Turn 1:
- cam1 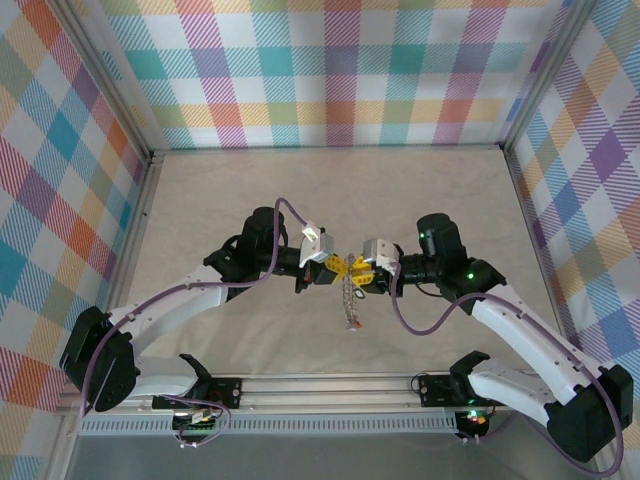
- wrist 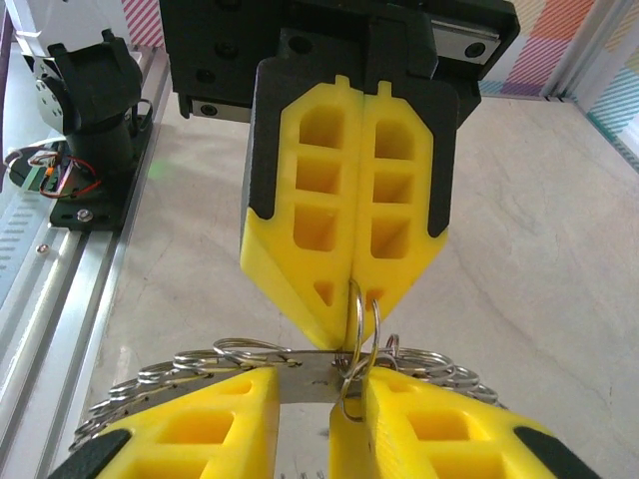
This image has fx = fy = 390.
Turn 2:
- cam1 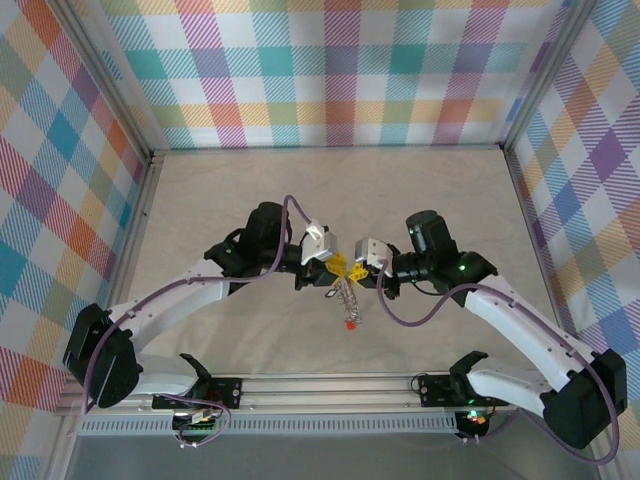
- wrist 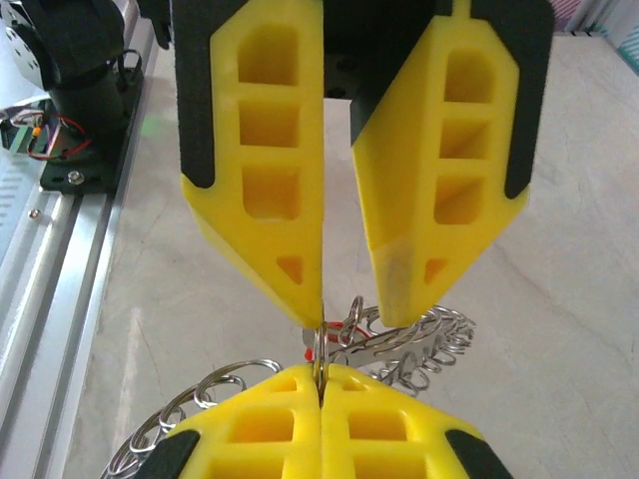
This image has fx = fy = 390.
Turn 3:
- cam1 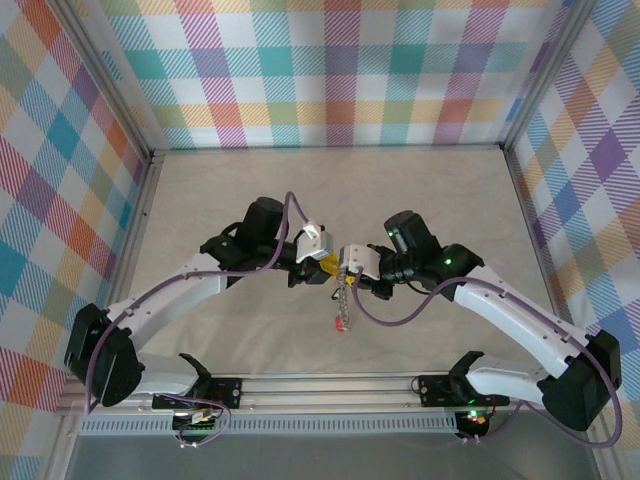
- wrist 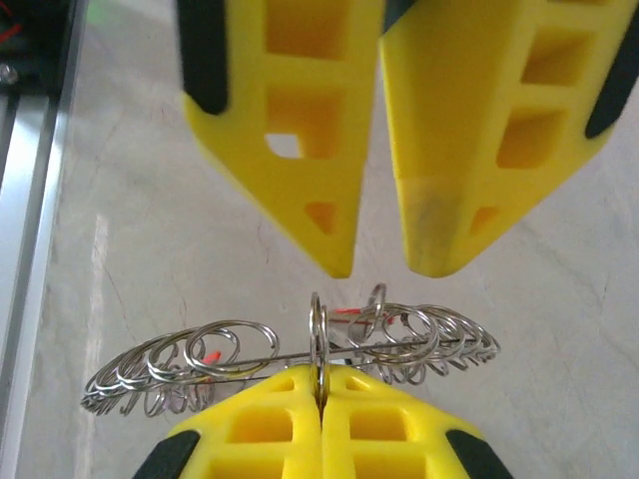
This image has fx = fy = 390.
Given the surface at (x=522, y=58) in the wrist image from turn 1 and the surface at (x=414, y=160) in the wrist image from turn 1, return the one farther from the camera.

The surface at (x=522, y=58) in the wrist image from turn 1

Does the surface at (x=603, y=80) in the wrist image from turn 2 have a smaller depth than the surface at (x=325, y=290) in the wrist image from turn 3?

No

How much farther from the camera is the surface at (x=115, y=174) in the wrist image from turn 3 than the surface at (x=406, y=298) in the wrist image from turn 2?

221 mm

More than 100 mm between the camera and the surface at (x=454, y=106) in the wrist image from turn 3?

No

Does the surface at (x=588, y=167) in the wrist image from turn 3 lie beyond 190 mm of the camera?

Yes

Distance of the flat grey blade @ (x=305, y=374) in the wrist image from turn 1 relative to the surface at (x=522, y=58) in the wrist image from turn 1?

Roughly 841 mm

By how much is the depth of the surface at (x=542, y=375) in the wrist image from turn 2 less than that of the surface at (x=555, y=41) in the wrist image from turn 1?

402 mm

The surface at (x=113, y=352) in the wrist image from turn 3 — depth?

Roughly 260 mm

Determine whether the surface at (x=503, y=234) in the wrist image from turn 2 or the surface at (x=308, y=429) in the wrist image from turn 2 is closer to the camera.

The surface at (x=308, y=429) in the wrist image from turn 2

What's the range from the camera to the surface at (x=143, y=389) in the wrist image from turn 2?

Roughly 285 mm

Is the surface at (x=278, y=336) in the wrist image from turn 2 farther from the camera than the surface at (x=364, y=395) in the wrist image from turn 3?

Yes

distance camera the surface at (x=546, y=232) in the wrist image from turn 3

Roughly 351 mm

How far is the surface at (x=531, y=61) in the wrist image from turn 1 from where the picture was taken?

Roughly 743 mm

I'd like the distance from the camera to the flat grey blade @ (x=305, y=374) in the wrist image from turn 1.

Roughly 102 mm

